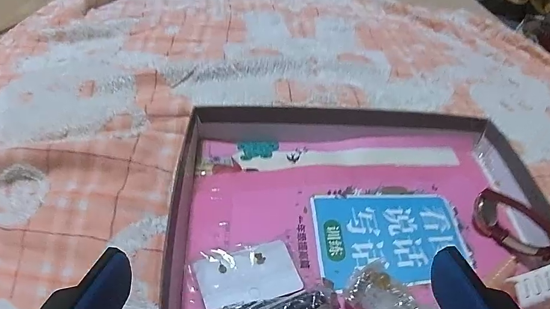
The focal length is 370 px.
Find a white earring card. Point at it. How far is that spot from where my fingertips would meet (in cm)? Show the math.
Where the fingertips would meet: pixel (277, 247), depth ~ 13.1 cm
White earring card: pixel (250, 283), depth ~ 22.2 cm
Ahead = object depth - fingertip depth = 22.2 - 13.1 = 9.1 cm
Right of the fingertips ~ -1.8 cm
Down from the fingertips ~ 4.8 cm
Total distance = sqrt(ahead**2 + right**2 + down**2) = sqrt(9.1**2 + (-1.8)**2 + 4.8**2) = 10.4 cm
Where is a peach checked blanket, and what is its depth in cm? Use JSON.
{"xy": [9, 250], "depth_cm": 22.6}
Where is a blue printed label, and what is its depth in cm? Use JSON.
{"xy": [385, 238], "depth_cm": 26.5}
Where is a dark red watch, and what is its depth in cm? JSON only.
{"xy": [511, 223], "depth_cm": 28.8}
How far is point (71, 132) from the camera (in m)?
0.33
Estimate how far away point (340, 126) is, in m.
0.34
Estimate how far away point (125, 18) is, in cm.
54.1
